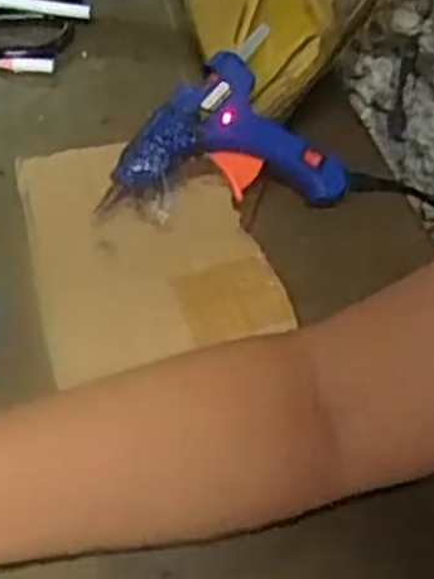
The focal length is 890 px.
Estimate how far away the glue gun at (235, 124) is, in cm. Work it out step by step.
Endpoints: (104, 195), (350, 185)
Physical size ≈ 13.9 cm
Apparent size = √((350 − 104)² + (195 − 185)²) = 246 px
Depth = focal length × physical size ÷ apparent size = 890 × 13.9 ÷ 246 = 50.3 cm
